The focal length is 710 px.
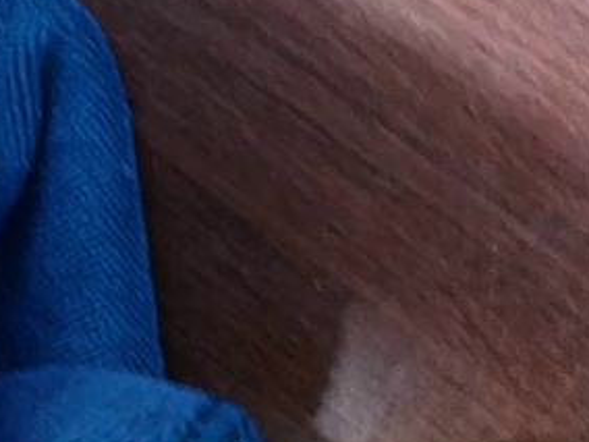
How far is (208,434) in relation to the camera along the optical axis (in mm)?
77

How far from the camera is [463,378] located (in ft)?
0.320

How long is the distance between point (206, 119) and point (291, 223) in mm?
20

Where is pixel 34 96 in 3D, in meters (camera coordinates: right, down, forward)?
(-0.036, -0.017, 0.091)

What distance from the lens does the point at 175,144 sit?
10.4 centimetres

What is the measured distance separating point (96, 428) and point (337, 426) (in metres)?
0.043

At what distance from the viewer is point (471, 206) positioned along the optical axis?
0.304ft

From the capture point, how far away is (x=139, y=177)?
4.19 inches

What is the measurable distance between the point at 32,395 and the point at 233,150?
0.044m

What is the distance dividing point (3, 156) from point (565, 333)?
0.080 metres

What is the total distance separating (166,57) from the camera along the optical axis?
102 mm

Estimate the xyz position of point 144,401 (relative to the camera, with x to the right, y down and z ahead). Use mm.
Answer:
(-17, 21, 78)

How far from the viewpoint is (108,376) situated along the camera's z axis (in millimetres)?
83

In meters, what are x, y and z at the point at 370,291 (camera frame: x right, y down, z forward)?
(0.011, 0.010, 0.099)

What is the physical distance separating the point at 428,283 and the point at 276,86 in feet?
0.114

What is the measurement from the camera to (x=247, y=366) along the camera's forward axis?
0.107m

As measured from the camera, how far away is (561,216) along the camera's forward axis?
0.089 metres

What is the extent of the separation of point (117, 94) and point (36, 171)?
0.018m
